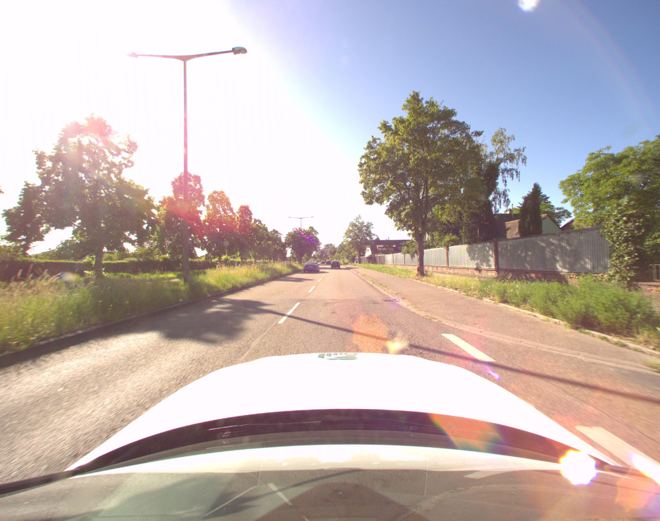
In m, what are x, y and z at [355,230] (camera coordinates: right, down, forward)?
(4.92, -6.55, 57.50)

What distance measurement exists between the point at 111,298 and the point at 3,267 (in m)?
22.0

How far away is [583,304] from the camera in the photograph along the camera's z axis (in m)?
4.99

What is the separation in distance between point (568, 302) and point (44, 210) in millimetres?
33364

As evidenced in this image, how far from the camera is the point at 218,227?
44.8m

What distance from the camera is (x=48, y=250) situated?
34.9 metres

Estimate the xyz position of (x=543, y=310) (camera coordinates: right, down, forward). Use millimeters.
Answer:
(4701, 1139, 5562)

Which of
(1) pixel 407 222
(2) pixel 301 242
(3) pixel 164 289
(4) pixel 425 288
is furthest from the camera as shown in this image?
(2) pixel 301 242

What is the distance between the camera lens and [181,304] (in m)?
8.32

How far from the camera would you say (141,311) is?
22.2ft

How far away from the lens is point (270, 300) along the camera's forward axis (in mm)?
9750

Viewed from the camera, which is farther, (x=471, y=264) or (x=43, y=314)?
(x=471, y=264)

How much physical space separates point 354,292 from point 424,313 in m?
5.26

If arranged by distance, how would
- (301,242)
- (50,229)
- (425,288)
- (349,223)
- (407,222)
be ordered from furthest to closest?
(349,223) > (301,242) > (50,229) > (407,222) > (425,288)

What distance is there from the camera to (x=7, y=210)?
18.0 metres

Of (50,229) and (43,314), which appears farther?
(50,229)

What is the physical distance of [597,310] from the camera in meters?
4.68

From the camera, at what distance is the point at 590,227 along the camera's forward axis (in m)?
8.58

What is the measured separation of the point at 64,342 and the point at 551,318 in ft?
32.9

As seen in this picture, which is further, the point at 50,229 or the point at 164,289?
the point at 50,229

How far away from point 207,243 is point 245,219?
1550 cm

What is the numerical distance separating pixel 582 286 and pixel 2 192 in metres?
29.7

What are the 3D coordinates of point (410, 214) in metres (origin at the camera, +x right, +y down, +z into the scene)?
(4.23, -2.44, 13.71)
